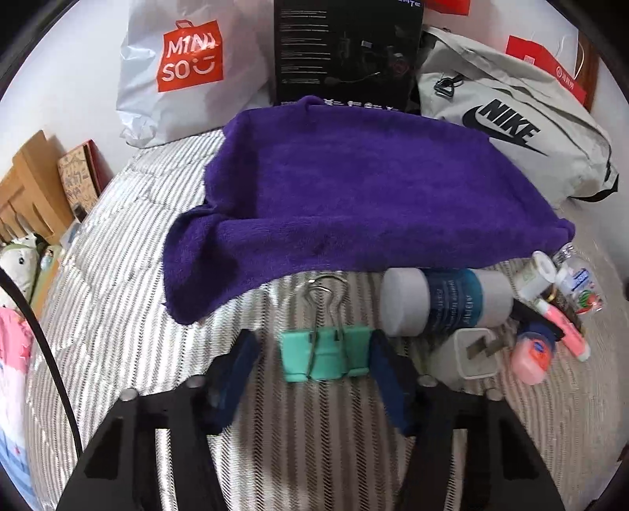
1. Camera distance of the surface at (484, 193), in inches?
8.0
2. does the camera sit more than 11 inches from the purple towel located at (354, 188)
no
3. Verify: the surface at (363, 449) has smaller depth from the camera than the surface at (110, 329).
yes
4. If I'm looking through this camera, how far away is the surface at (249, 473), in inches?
3.2
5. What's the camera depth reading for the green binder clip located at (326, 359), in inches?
4.2
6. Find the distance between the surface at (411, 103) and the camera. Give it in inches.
12.7
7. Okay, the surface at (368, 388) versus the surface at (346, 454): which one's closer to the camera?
surface at (346, 454)
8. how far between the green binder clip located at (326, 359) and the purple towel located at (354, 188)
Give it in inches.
5.5
